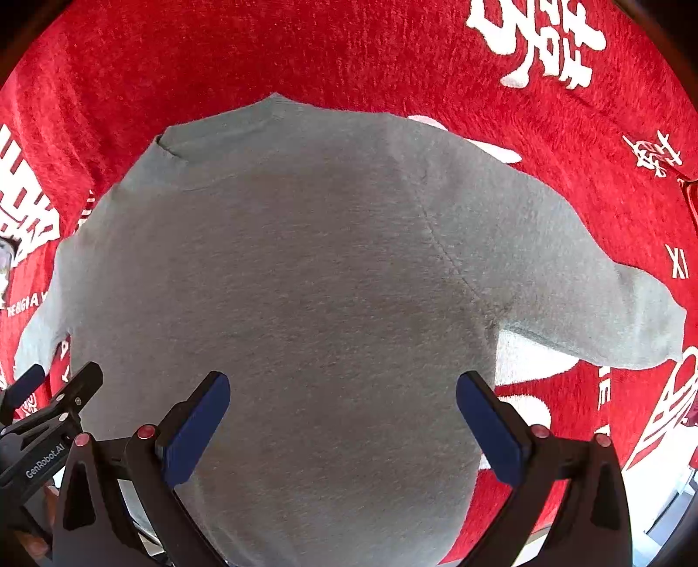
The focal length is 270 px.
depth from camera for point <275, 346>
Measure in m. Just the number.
0.176
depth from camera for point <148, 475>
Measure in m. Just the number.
0.043
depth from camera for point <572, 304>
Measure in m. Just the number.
0.164
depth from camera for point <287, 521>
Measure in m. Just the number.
0.146
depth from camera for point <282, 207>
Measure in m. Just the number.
0.198
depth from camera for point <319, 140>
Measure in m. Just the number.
0.206
